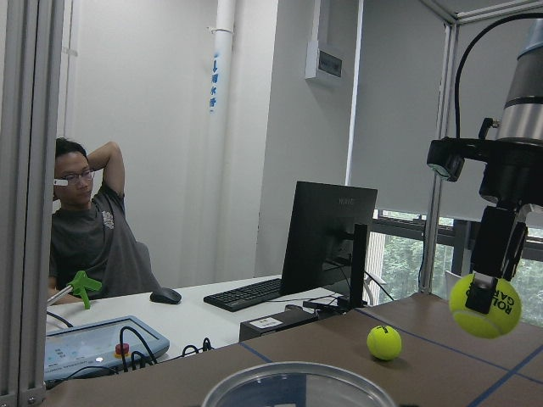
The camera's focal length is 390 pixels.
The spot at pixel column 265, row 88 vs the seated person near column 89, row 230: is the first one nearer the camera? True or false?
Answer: false
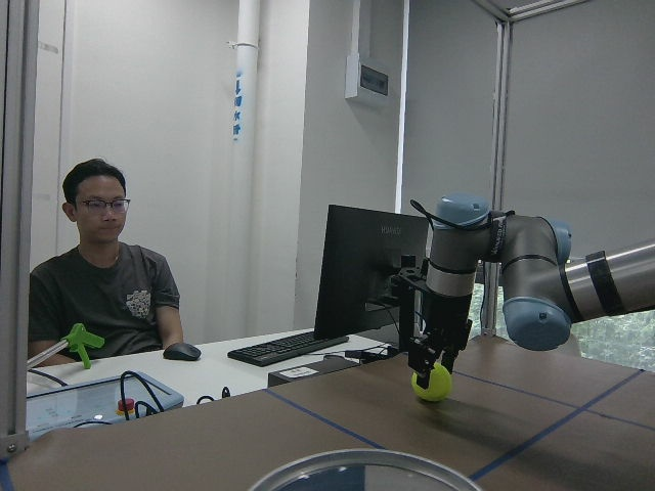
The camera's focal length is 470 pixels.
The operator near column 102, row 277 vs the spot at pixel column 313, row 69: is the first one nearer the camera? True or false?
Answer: true
